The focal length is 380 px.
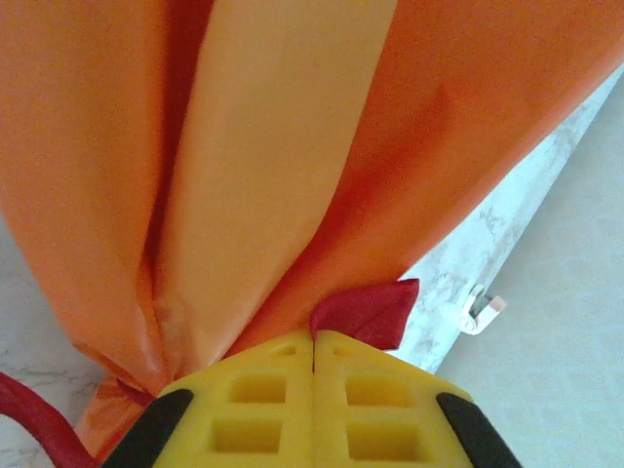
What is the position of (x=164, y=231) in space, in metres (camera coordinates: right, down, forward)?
(-0.031, 0.000, 0.081)

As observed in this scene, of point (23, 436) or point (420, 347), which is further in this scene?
point (420, 347)

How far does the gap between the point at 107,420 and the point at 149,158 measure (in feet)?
0.301

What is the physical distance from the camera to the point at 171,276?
3.32 inches

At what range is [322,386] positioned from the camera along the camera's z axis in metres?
0.066

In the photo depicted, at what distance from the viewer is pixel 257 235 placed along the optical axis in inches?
3.06

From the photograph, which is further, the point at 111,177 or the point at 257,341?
the point at 257,341

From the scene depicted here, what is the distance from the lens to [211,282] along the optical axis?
0.275ft

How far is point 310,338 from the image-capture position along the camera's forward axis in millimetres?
85

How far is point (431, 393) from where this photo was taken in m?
0.064

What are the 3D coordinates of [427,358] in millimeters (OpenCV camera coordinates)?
(156, 168, 507)

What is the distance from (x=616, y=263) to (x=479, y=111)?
1.835ft

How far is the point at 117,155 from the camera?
7.2cm

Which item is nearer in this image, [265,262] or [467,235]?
[265,262]

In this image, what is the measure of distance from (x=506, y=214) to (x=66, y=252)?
1.448 ft

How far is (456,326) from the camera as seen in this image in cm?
52.8

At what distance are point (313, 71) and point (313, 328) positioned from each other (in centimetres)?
6.2

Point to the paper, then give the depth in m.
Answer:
(273, 146), 0.068 m
